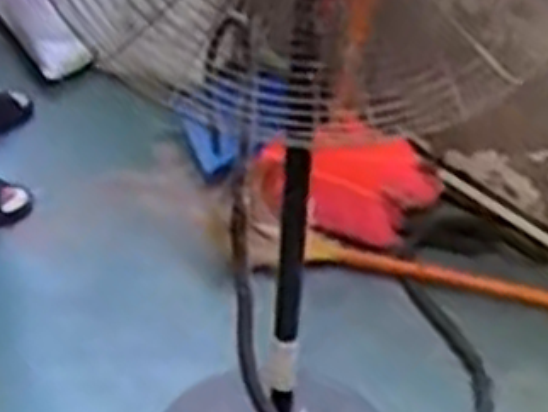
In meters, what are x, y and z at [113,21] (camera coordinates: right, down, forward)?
(-0.191, -0.219, 1.358)

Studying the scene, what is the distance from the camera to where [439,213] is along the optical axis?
2.329 m

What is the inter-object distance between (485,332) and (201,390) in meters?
0.549

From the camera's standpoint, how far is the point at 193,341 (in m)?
1.916

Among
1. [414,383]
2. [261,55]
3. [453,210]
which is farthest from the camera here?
[453,210]

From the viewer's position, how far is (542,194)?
7.693 feet

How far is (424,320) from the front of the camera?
2.102m

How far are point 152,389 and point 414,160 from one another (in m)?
0.719

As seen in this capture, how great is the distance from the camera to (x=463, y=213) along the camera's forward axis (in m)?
2.327

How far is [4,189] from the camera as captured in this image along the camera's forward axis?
2296mm

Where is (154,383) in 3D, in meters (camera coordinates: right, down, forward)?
(-0.198, 0.294, 1.896)

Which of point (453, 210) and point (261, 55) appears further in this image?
point (453, 210)

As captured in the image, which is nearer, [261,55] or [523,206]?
[261,55]

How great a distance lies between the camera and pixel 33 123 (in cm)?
261.4

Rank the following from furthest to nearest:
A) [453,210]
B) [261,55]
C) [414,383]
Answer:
[453,210] > [414,383] > [261,55]

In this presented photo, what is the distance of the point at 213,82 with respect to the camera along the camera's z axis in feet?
5.059

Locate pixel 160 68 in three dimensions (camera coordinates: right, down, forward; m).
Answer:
(-0.131, -0.159, 1.327)

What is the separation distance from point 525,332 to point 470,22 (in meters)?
0.622

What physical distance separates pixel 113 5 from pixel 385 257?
3.427 feet

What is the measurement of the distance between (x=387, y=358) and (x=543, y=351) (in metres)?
0.297

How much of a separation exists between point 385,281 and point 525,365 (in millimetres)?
297

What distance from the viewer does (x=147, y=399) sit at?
74.47 inches
